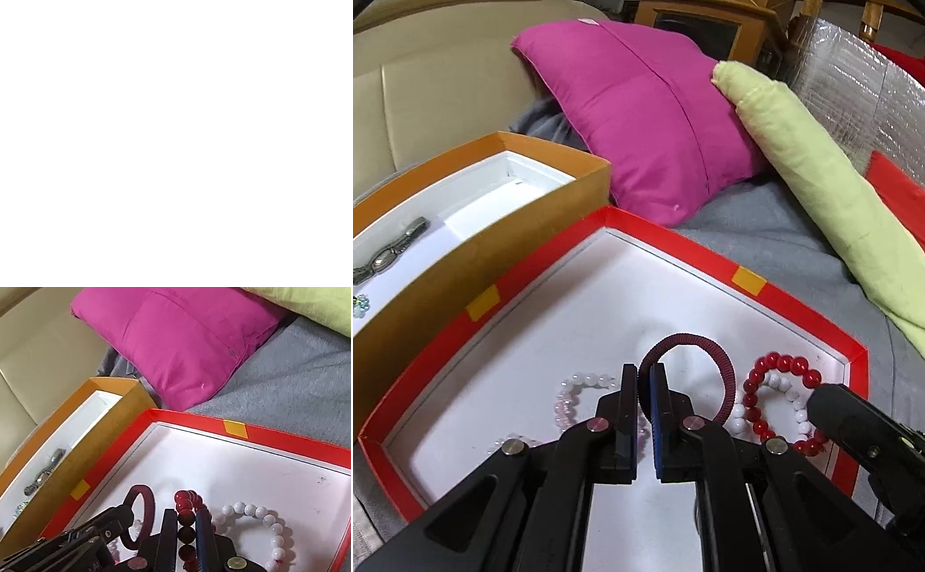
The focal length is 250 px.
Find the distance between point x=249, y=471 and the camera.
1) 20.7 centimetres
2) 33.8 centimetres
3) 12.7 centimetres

1

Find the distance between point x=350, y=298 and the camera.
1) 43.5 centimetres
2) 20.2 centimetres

2

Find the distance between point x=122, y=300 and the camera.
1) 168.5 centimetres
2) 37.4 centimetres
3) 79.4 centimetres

2

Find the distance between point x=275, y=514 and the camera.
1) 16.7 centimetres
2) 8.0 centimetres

1

